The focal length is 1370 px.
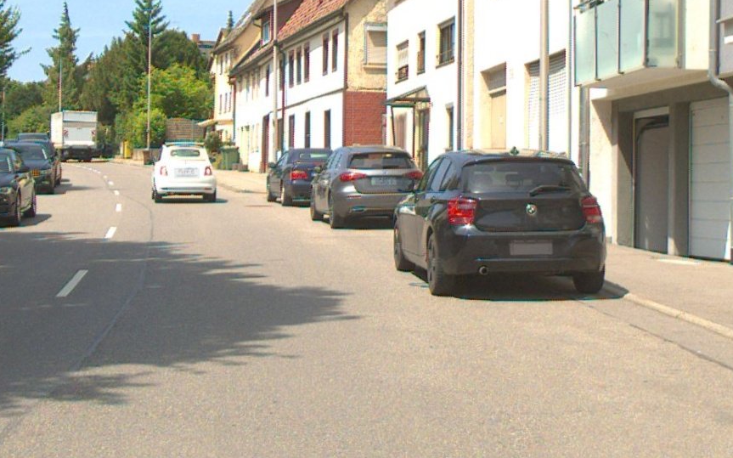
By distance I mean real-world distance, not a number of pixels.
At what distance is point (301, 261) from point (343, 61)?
26194 millimetres

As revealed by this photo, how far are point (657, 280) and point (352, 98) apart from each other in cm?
2899

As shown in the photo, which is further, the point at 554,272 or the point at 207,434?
the point at 554,272

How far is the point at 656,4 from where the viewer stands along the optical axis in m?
18.9

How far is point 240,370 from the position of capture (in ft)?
31.2

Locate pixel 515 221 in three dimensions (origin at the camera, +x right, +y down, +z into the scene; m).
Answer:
(1.45, -0.07, 13.48)

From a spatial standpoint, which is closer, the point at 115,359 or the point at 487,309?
the point at 115,359

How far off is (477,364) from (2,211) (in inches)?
713

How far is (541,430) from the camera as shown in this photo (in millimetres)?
7649

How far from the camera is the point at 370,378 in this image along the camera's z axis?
9.25 metres

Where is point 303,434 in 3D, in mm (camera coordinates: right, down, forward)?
(-340, 1048, 7407)

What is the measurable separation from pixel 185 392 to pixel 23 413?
111 centimetres

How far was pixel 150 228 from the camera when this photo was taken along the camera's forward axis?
2541 centimetres

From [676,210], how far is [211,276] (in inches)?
323

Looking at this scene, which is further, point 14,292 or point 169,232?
point 169,232

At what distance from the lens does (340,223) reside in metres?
24.6

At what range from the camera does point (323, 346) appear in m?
10.7

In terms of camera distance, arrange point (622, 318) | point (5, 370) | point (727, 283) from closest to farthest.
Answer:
point (5, 370) → point (622, 318) → point (727, 283)

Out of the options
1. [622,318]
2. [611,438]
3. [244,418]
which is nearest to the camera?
[611,438]

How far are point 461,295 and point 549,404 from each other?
5.76 meters

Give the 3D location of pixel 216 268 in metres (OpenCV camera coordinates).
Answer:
(-1.90, 0.47, 17.37)

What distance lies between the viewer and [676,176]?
2107 centimetres

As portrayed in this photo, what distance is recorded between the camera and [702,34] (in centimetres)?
1894
